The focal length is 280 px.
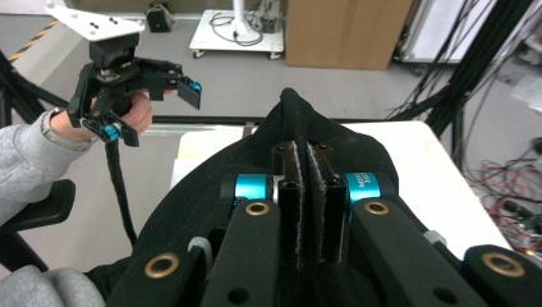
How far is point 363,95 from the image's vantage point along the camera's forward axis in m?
1.82

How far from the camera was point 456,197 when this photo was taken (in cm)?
54.2

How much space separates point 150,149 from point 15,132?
44.35 inches

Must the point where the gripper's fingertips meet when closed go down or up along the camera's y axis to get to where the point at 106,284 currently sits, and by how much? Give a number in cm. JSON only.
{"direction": "down", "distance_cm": 23.1}

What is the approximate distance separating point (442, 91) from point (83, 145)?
1.49 metres

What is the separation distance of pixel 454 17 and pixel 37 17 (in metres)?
3.36

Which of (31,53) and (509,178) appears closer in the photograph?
(509,178)

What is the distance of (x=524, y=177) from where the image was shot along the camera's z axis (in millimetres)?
1415

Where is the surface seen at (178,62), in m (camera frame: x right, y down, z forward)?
(-0.665, -0.654, 1.993)

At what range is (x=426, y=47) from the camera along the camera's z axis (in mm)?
1889

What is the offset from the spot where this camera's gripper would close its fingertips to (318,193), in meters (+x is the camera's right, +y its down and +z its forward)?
(0.005, 0.005, -0.032)

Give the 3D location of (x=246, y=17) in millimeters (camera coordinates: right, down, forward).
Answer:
(-198, -1089, 2222)

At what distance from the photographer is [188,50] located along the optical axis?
82.87 inches

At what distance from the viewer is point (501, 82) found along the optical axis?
6.614ft

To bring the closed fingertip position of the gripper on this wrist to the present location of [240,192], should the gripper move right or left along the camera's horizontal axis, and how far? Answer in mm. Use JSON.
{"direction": "left", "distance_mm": 18}

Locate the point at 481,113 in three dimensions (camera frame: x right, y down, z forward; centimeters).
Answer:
(135.6, -25.7, 177.6)

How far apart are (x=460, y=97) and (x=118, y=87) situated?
1460 millimetres

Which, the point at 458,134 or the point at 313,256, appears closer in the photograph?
the point at 313,256

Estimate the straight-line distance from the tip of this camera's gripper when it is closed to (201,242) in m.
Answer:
0.06

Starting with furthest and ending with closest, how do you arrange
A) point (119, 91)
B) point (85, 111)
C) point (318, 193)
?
point (119, 91) → point (85, 111) → point (318, 193)

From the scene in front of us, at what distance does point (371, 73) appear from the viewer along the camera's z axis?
1988 mm

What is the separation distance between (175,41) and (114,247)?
1.65 m

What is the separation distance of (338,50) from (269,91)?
0.59m

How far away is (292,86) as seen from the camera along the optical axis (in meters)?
1.85

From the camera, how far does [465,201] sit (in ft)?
1.76

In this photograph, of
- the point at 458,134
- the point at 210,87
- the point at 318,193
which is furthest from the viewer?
the point at 210,87

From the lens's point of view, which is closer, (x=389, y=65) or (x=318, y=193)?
(x=318, y=193)
